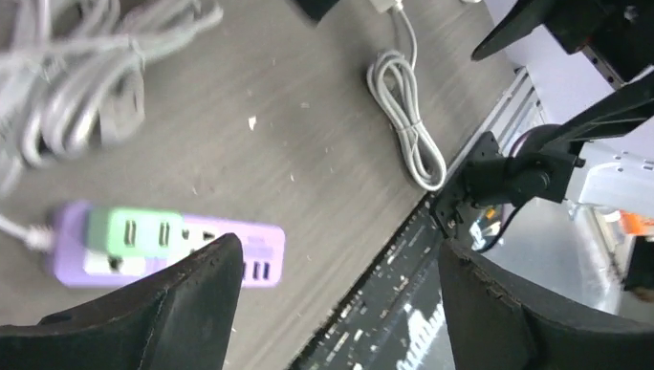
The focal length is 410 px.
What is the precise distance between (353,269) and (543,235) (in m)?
0.45

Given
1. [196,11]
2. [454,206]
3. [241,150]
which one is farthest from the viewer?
[454,206]

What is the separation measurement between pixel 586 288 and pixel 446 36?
1.928 ft

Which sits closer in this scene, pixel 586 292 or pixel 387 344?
pixel 387 344

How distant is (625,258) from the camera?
0.98 metres

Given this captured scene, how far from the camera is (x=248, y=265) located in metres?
0.32

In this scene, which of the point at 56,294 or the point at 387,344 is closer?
the point at 56,294

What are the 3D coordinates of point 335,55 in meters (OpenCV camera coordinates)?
(0.009, -0.138, 0.446)

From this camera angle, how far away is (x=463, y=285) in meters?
0.11

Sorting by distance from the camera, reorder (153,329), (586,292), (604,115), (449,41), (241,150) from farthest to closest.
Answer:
(586,292)
(449,41)
(241,150)
(604,115)
(153,329)

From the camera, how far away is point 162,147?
0.32m

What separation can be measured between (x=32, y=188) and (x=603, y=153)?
515 millimetres

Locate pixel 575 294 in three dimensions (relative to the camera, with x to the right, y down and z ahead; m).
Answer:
(0.474, 0.210, 0.759)

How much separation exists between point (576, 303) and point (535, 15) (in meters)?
0.31

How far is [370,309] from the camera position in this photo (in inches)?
17.14

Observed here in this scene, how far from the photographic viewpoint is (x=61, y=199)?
0.28 metres

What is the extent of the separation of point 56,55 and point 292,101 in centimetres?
19.4

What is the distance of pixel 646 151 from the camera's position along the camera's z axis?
69.8 centimetres

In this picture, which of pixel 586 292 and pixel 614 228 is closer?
pixel 586 292

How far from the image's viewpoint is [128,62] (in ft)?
0.90

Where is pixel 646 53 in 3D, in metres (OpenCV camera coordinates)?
(0.225, -0.093, 0.279)

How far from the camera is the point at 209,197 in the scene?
0.34 m

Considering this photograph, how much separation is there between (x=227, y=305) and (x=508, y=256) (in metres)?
0.59
